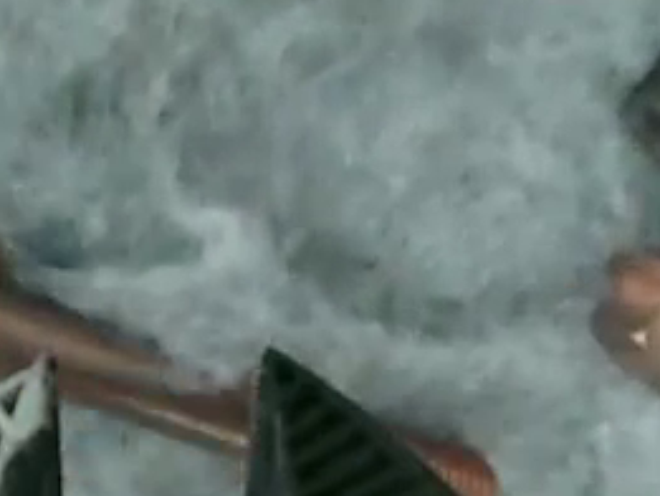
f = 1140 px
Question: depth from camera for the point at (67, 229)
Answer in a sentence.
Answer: It's about 117 millimeters away.

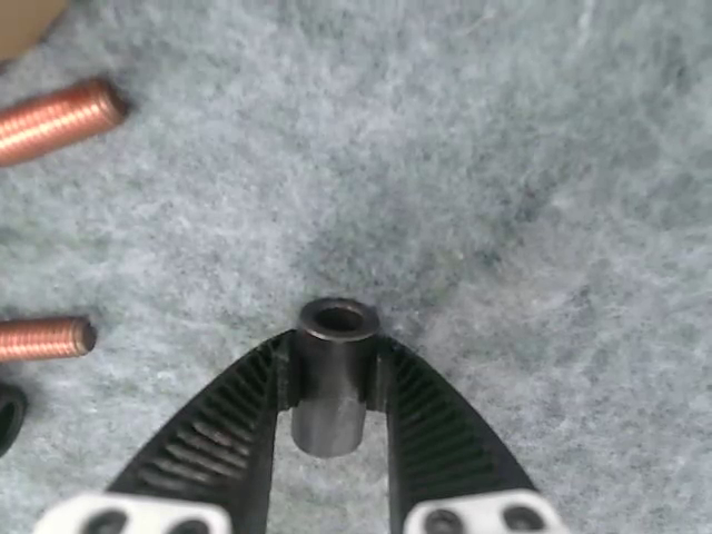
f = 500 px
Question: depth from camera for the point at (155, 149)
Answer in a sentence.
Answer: It's about 107 millimeters away.

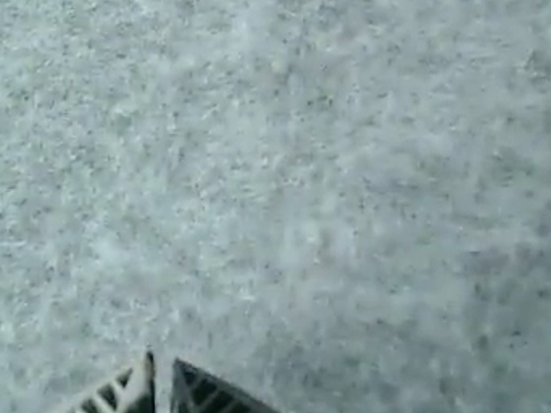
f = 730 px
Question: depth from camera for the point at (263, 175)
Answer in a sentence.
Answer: It's about 199 millimeters away.

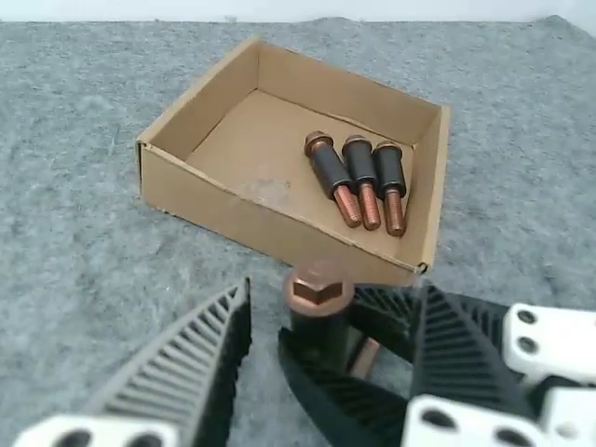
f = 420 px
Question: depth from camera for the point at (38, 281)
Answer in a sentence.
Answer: It's about 209 millimeters away.

